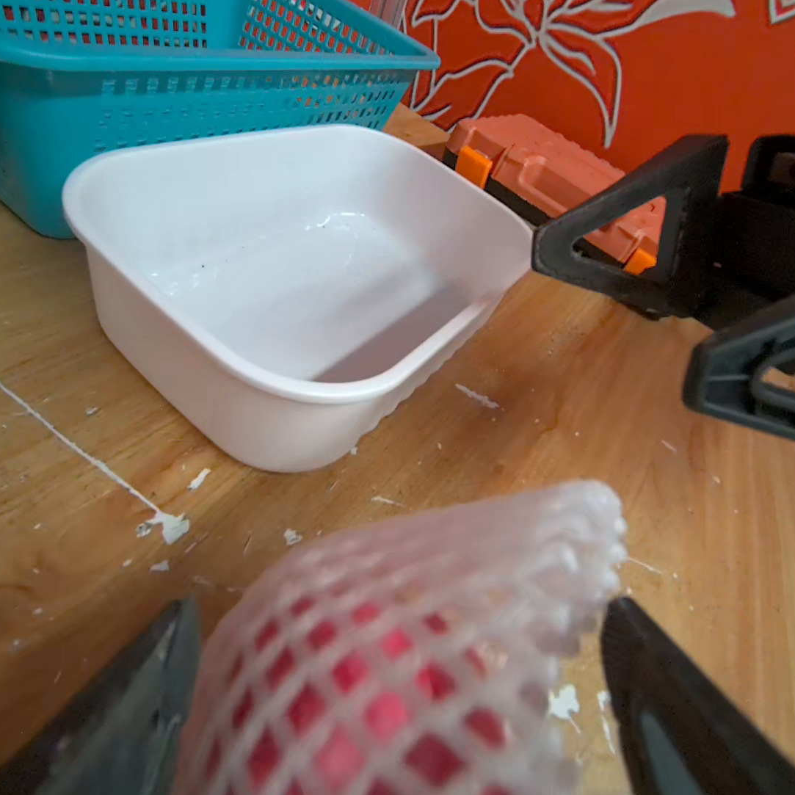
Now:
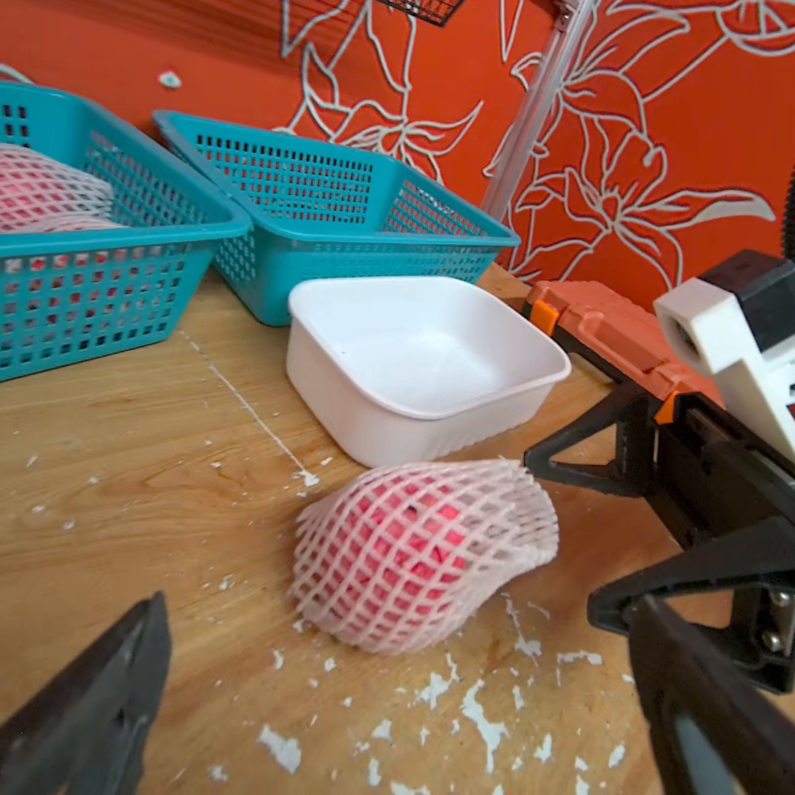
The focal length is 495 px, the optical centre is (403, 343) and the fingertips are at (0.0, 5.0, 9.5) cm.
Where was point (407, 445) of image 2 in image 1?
[328, 435]
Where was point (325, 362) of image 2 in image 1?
[158, 320]
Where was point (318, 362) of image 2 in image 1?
[147, 317]
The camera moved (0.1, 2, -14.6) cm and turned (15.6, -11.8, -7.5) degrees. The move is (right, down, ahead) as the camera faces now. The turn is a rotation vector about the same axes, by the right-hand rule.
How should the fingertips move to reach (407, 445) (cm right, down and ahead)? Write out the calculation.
Same point in image 1: (328, 435)
Lens distortion: small
With the camera's turn undone = (328, 435) rotated by (-15.6, 11.8, 7.5) degrees = (407, 579)
Disparity in y = 579 - 445 = 134 px
Pixels from centre = 579 - 343 = 236 px
Depth = (focal length × move down - pixels from centre × move ahead) / disparity = (495 × 2 - 236 × (-14.6)) / 134 = (990 - (-3445.6)) / 134 = 4435.6 / 134 = 33.1 cm
Right of the camera ≈ 0.3 cm
Down from the camera ≈ 6.4 cm
Offset = (right, down, depth) - fingertips = (0.3, 6.4, 33.1) - (0.0, 5.0, 9.5) = (0.3, 1.4, 23.6) cm
Between the fingers? no
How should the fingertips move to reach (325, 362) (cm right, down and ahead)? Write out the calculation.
Same point in image 1: (158, 320)
Lens distortion: small
With the camera's turn undone = (158, 320) rotated by (-15.6, 11.8, 7.5) degrees = (268, 429)
Disparity in y = 429 - 362 = 67 px
Pixels from centre = 429 - 343 = 86 px
Depth = (focal length × move down - pixels from centre × move ahead) / disparity = (495 × 2 - 86 × (-14.6)) / 67 = (990 - (-1255.6)) / 67 = 2245.6 / 67 = 33.5 cm
Right of the camera = (x - centre x) × depth / focal length = (325 - 403) × 33.5 / 495 = -5.3 cm
Down from the camera = (y - centre y) × depth / focal length = (362 - 343) × 33.5 / 495 = 1.3 cm
Offset = (right, down, depth) - fingertips = (-5.3, 1.3, 33.5) - (0.0, 5.0, 9.5) = (-5.3, -3.7, 24.0) cm
Between the fingers? no
